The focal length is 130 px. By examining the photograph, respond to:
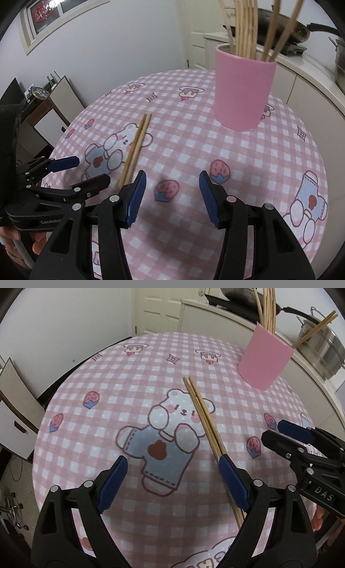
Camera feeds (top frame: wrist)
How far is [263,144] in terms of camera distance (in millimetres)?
157

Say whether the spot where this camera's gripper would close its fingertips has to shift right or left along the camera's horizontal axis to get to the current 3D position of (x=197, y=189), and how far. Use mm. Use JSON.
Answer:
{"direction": "right", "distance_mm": 28}

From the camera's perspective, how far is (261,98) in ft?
0.425

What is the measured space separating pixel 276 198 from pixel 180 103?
214 millimetres

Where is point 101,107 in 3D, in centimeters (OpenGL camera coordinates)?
(-17.7, 8.2, -29.1)

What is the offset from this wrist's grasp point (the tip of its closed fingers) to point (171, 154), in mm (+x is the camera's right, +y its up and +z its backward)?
(-2, 18, -47)

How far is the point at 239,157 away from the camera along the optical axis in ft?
0.506

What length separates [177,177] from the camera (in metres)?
0.155

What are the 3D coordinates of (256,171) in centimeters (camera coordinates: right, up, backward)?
(10.4, -3.8, -13.8)

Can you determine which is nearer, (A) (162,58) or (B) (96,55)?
(B) (96,55)

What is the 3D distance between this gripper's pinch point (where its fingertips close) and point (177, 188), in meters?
0.026

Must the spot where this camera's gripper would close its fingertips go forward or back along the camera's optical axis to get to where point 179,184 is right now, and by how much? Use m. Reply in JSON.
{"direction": "forward", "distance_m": 0.020}

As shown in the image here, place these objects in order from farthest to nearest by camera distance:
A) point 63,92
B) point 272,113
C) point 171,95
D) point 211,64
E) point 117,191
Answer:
point 63,92, point 211,64, point 171,95, point 272,113, point 117,191

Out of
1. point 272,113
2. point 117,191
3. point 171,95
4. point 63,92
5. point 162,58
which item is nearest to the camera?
point 117,191

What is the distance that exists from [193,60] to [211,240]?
5.427ft

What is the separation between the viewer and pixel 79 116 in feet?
0.966

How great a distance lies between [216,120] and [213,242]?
170 mm

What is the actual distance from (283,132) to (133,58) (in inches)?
61.18

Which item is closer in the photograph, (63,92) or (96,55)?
(63,92)

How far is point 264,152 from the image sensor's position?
15.0 cm

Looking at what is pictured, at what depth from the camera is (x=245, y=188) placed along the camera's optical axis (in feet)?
0.424

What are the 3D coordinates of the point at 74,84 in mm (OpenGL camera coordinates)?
(-1086, 623, -1101)

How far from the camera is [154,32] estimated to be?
3.701 feet

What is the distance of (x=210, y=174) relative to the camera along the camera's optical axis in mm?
150

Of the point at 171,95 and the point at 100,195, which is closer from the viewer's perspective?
the point at 100,195

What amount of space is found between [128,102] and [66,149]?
178 mm

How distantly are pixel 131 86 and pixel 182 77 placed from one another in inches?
5.34
